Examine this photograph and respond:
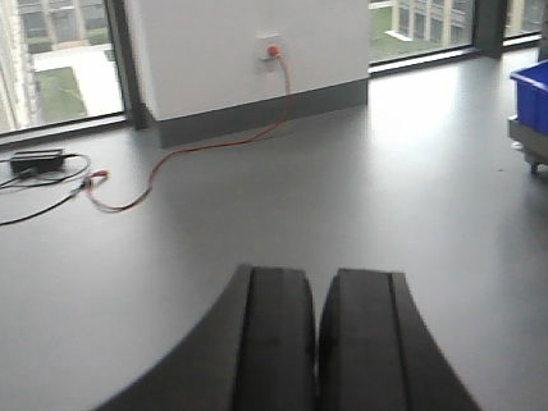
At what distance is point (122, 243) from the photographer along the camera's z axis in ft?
6.050

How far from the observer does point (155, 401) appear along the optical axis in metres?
0.084

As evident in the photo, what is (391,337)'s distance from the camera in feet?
0.329

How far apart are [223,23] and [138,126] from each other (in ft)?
1.786

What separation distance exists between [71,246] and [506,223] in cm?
124.6

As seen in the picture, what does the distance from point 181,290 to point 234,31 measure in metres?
1.064

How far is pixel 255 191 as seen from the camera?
2049mm

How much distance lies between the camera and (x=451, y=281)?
1599 millimetres

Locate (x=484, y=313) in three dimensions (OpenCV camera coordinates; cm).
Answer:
(49.6, 25.3, 148.9)

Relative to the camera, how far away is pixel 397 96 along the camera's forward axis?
262.9 centimetres

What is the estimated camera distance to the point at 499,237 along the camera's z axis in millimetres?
1744

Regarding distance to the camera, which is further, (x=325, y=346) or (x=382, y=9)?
(x=382, y=9)

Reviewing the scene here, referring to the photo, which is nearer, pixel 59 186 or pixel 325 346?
pixel 325 346

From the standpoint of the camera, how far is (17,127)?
2460 mm

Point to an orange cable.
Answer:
(191, 149)

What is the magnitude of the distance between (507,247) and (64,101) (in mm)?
1716

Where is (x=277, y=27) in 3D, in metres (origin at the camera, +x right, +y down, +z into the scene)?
(0.012, -0.664, 2.332)

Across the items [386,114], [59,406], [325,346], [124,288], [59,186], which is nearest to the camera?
[325,346]
